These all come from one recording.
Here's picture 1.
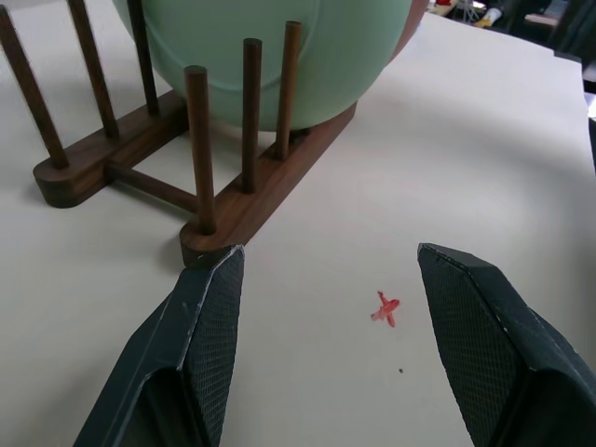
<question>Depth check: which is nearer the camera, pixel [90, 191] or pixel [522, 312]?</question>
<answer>Pixel [522, 312]</answer>
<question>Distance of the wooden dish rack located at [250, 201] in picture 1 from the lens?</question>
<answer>20.3 cm</answer>
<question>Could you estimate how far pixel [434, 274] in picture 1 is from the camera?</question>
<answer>9.6 cm</answer>
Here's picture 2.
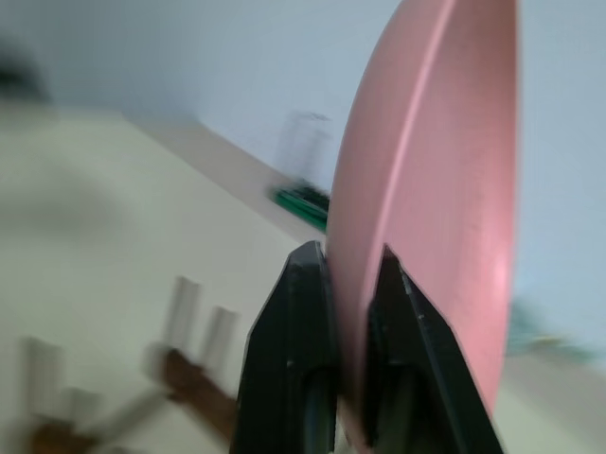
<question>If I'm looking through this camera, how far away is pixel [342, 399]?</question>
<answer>6.6 cm</answer>
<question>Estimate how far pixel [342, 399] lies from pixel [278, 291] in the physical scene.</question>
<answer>2.2 cm</answer>
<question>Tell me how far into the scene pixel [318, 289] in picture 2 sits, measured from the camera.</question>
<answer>6.7 cm</answer>
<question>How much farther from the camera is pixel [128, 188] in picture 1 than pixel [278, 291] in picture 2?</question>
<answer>15.9 cm</answer>
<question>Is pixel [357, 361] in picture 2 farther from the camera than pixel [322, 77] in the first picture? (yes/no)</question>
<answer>No</answer>
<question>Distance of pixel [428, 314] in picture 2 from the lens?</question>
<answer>6.4 cm</answer>
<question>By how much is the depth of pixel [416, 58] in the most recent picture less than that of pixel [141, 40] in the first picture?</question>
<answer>15.7 cm</answer>
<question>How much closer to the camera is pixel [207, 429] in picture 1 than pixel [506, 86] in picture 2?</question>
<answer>10.3 cm</answer>
